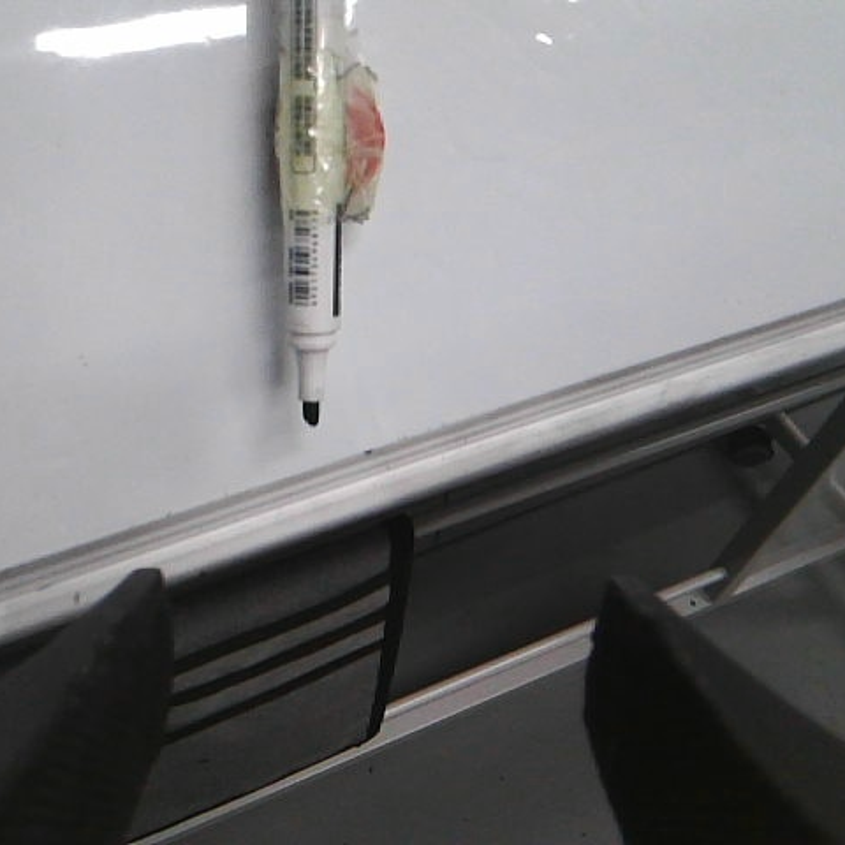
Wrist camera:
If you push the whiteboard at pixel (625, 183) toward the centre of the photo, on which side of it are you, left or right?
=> right
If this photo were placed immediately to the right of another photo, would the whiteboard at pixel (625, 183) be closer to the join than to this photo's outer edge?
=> no
